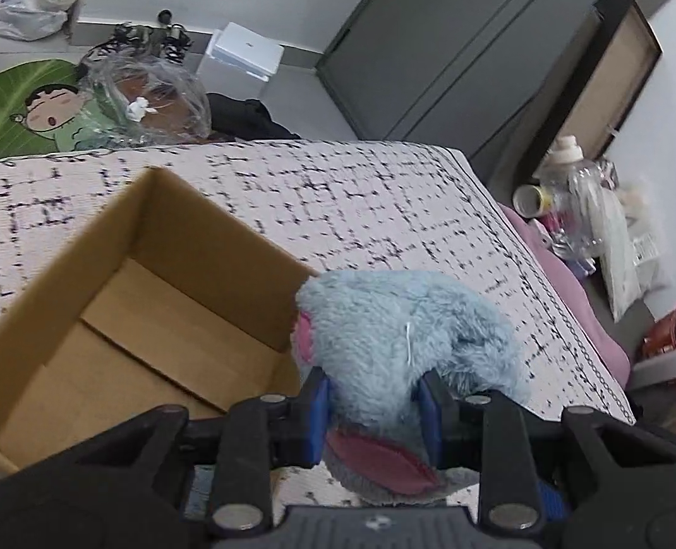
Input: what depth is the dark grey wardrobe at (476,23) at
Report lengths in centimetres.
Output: Roughly 114.8 centimetres.
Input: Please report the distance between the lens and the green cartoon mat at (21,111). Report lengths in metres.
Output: Roughly 0.827 metres.
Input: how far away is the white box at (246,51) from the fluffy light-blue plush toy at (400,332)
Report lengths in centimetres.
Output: Roughly 124.3 centimetres.
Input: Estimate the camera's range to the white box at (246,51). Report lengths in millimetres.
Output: Roughly 1178 millimetres.
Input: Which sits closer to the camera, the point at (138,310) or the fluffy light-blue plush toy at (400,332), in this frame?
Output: The fluffy light-blue plush toy at (400,332).
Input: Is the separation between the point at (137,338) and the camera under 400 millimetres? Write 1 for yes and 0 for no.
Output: 1
